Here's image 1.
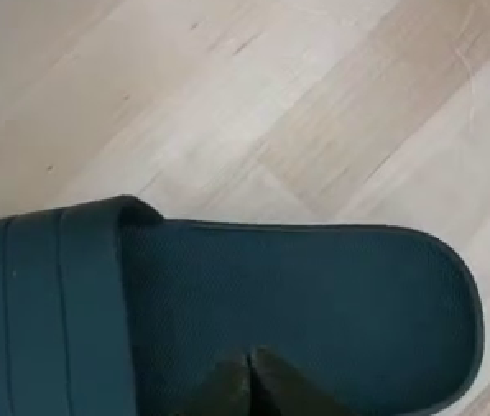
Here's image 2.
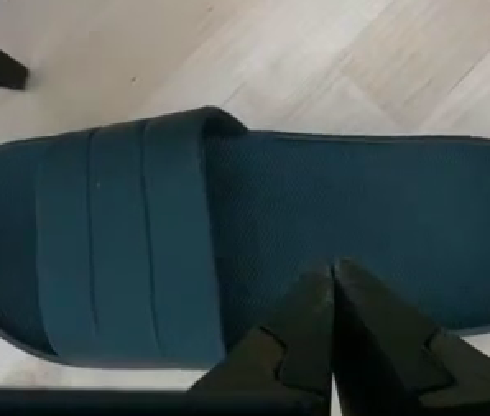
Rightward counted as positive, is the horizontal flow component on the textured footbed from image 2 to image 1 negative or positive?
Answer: Negative.
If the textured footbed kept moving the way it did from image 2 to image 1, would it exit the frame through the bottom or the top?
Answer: The bottom.
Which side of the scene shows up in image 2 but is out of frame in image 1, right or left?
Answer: Left.
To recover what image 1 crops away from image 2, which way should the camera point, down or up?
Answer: Down.
